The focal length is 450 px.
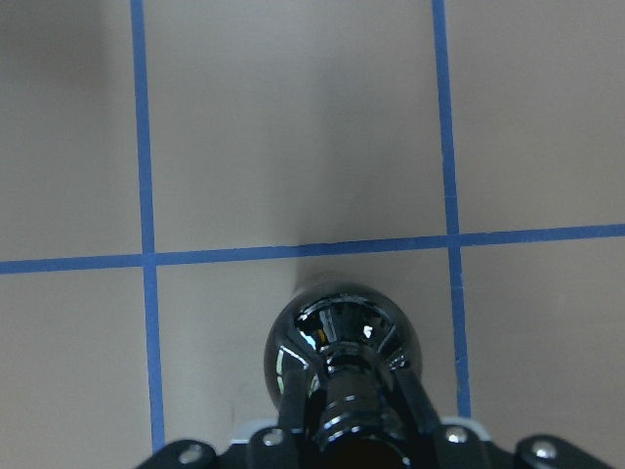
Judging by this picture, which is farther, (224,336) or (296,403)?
(224,336)

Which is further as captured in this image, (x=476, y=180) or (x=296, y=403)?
(x=476, y=180)

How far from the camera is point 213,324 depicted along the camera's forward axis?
13.95 inches

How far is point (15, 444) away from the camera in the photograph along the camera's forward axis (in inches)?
13.83

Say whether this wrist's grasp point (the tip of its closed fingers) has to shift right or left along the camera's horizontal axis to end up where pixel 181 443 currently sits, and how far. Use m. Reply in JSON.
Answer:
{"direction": "left", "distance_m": 0.044}

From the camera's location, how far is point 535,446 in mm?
106

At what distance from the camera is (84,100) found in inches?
14.02

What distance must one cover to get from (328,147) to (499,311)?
0.187 meters

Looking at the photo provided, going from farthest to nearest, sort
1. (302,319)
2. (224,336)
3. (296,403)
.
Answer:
(224,336), (302,319), (296,403)

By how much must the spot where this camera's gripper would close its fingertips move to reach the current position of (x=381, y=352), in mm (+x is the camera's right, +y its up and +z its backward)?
(17, 6, -39)

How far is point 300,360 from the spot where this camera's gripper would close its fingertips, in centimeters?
4.4

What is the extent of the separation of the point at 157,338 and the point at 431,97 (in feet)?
0.944

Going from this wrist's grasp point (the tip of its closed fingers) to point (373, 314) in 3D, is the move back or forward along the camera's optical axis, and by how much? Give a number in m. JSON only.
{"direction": "forward", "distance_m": 0.052}

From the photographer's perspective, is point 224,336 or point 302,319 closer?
point 302,319

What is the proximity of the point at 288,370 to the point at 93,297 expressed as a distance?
0.221 metres

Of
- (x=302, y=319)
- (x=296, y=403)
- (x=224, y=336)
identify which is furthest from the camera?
(x=224, y=336)

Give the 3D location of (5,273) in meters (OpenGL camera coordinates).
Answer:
(-0.244, -0.031, -0.353)

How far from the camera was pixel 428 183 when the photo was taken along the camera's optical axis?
0.358 m

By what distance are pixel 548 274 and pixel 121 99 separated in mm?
365

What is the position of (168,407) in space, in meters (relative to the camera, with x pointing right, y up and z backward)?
(-0.116, -0.136, -0.353)

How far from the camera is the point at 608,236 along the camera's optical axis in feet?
1.177

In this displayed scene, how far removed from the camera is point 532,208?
14.12 inches

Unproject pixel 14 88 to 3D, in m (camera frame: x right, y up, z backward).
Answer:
(-0.240, 0.115, -0.356)

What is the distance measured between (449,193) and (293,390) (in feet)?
0.842

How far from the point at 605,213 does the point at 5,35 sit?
1.636ft

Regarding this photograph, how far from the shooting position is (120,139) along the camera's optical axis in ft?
1.168

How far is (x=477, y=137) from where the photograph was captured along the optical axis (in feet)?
1.178
